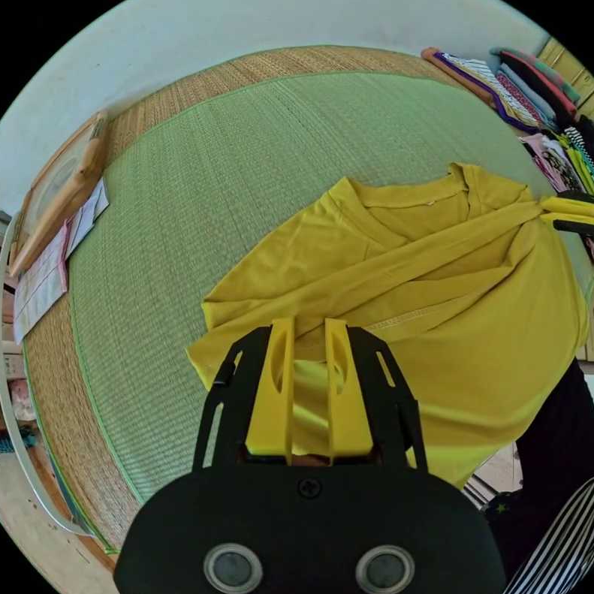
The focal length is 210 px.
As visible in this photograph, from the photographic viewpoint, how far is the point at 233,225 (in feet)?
1.14

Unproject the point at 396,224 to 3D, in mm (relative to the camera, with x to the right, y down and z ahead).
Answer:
(164, -125, 321)

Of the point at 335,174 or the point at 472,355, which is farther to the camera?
the point at 335,174

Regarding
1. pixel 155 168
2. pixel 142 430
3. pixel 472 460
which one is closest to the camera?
pixel 472 460

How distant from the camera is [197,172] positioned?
379 mm

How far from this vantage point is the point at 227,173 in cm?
37.4

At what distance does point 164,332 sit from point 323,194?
1.180 ft

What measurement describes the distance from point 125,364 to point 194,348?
193 mm

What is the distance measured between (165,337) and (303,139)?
1.542ft

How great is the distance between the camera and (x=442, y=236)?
313 mm

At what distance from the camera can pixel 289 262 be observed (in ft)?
1.05

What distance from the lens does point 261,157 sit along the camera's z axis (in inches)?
14.95

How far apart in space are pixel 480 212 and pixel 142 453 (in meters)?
0.83

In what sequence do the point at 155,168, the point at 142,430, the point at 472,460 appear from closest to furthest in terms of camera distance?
the point at 472,460, the point at 142,430, the point at 155,168

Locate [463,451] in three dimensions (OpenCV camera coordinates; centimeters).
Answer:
(28.7, 25.4, 22.1)

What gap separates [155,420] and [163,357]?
0.12m

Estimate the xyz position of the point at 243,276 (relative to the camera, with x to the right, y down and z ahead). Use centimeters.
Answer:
(-8.2, -3.2, 31.8)

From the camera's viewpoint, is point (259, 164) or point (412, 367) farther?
point (259, 164)

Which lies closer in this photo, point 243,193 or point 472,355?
point 472,355

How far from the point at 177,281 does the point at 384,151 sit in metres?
0.49

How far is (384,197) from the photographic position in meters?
0.33

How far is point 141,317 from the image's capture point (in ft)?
1.06

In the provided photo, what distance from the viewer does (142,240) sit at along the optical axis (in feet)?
1.17
